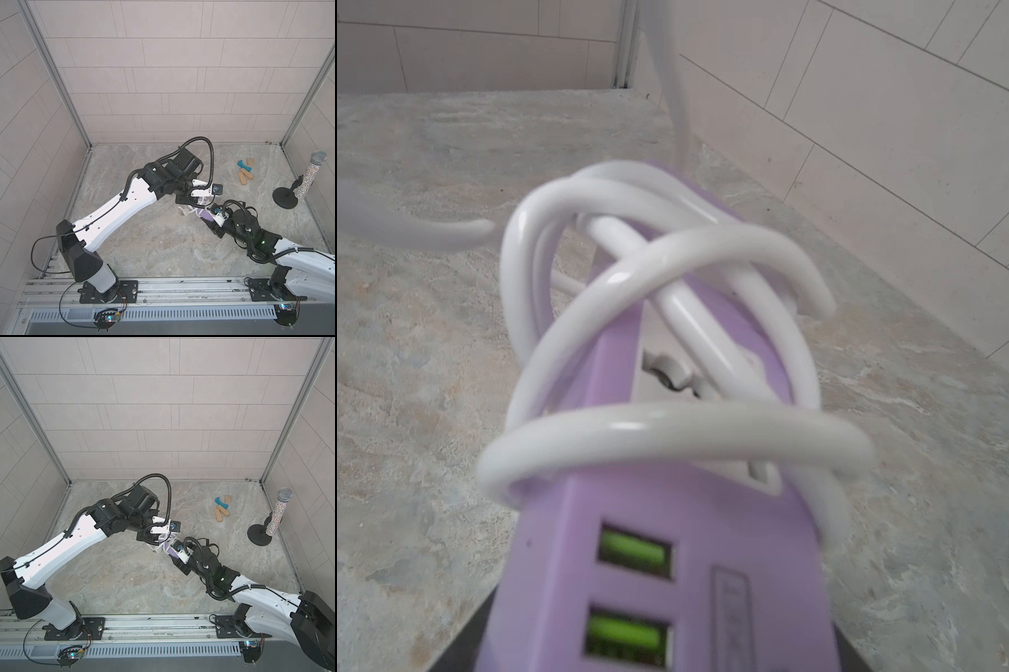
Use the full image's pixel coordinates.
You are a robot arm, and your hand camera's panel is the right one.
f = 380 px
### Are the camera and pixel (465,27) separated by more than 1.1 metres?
no

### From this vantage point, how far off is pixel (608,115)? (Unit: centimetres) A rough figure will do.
64

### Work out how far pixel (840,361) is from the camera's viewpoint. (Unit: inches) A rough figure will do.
15

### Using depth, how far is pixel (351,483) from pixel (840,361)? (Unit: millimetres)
405

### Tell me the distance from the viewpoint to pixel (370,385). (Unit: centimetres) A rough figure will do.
24

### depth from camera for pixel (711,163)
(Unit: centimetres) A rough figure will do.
61

